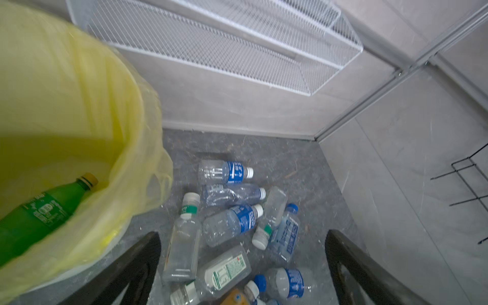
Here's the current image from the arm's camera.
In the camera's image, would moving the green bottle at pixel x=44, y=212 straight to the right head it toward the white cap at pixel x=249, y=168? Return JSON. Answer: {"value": "yes"}
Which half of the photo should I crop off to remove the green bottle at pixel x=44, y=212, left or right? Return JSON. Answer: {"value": "left"}
